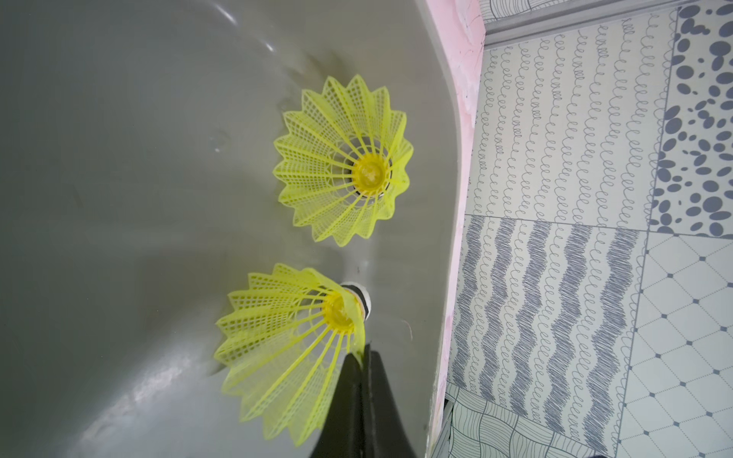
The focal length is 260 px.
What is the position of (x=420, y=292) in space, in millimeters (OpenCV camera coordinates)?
(40, 44, 174)

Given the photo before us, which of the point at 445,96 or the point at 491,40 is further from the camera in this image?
the point at 491,40

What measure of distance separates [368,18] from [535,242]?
0.517 m

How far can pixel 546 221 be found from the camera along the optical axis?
0.472 metres

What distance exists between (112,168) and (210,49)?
0.049 meters

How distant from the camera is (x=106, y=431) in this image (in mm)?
78

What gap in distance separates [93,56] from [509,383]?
26.09 inches

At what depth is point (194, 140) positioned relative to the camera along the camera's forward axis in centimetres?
8.9

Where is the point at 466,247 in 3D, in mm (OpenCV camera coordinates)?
(227, 50, 552)

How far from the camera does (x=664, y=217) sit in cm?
39.1

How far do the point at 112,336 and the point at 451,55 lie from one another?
0.382 m

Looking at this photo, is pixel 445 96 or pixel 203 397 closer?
pixel 203 397

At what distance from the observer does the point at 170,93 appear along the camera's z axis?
8.2 centimetres

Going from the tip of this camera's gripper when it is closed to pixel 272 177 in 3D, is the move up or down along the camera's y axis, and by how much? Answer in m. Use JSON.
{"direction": "up", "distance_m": 0.070}

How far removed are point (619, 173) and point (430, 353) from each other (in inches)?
18.83

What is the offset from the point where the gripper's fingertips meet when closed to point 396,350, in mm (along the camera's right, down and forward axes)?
(25, 34, 85)

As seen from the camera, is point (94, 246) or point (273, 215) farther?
point (273, 215)

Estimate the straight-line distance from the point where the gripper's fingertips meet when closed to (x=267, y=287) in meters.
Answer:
0.051

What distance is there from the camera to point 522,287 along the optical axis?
494 mm

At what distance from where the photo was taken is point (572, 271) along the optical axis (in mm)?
452

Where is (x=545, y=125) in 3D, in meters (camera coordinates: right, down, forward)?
(0.342, -0.169, 0.474)

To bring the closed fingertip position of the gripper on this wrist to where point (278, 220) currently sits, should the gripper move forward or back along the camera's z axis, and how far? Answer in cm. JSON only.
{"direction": "forward", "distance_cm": 2.6}

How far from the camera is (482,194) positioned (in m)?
0.535

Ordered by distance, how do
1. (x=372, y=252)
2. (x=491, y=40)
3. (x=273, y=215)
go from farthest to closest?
1. (x=491, y=40)
2. (x=372, y=252)
3. (x=273, y=215)

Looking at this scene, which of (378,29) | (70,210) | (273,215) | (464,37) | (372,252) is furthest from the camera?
(464,37)

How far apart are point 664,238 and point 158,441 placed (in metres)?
0.614

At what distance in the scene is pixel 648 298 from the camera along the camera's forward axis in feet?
1.311
